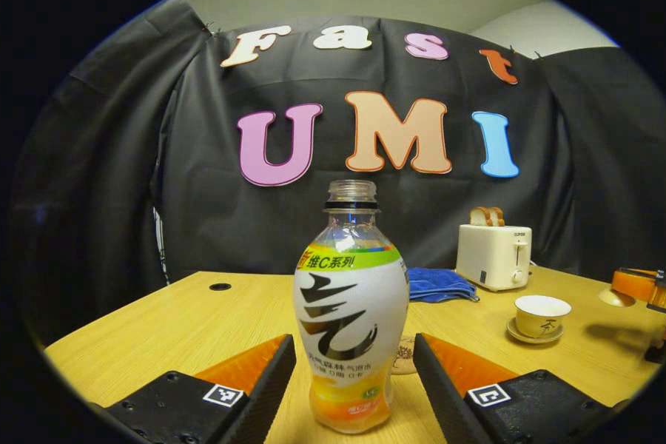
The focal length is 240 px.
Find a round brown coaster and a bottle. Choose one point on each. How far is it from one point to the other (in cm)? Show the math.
Round brown coaster: at (403, 366), depth ≈ 22.9 cm
Bottle: at (351, 276), depth ≈ 11.1 cm
Gap in the image plane ≈ 15.9 cm
Depth gap = 22.9 - 11.1 = 11.8 cm
Straight-line distance = sqrt(gap in the image plane^2 + depth gap^2) = sqrt(15.9^2 + 11.8^2) = 19.8 cm
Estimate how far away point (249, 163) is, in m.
0.72
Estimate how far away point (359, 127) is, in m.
0.68
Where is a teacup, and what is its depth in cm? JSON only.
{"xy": [531, 314], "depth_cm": 23.0}
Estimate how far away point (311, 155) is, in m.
0.71
